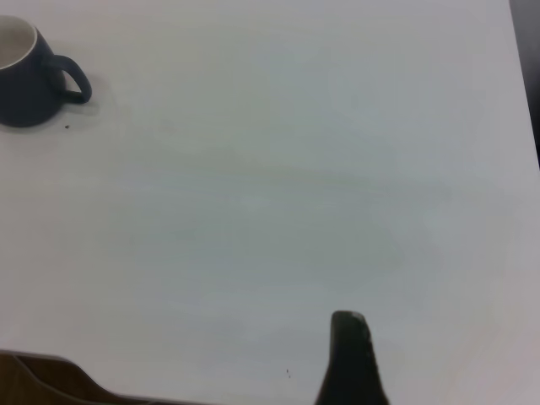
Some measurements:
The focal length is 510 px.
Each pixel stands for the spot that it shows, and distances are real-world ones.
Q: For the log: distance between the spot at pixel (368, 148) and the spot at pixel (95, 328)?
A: Approx. 33.0 cm
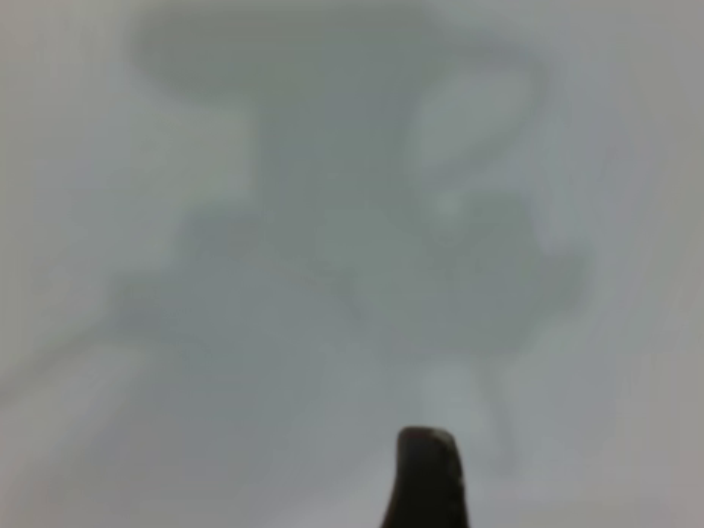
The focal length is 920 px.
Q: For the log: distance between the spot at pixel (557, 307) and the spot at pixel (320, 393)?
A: Approx. 8.8 cm
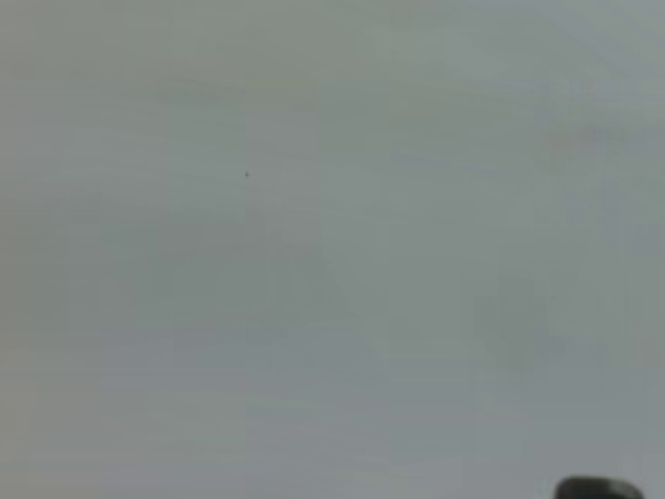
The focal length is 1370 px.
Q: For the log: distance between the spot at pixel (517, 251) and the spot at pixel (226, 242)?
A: Approx. 10.9 cm
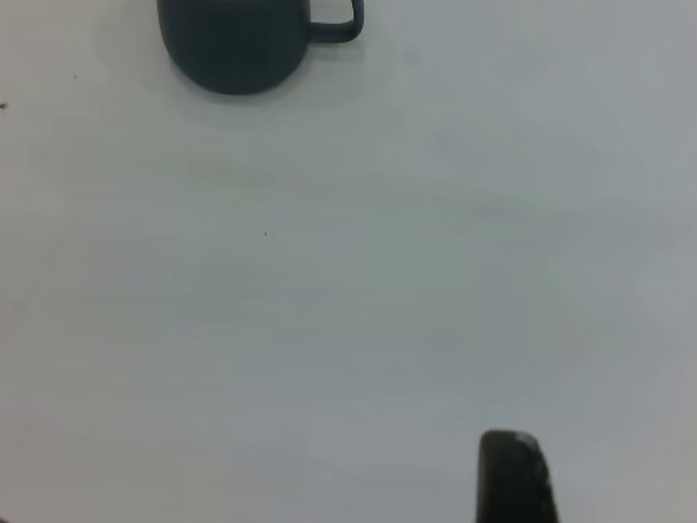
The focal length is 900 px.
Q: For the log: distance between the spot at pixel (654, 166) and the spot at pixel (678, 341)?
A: Approx. 11.7 cm
